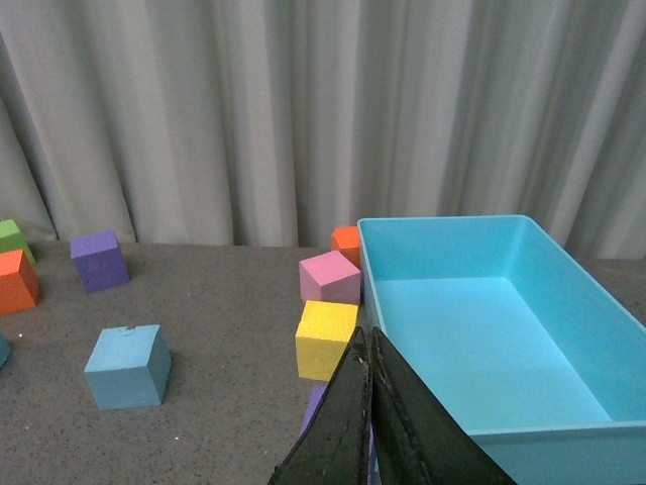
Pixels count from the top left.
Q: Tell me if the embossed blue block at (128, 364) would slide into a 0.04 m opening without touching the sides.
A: No.
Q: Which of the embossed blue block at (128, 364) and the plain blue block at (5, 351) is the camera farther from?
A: I'd go with the plain blue block.
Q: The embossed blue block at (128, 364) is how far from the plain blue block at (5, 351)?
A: I get 0.209 m.
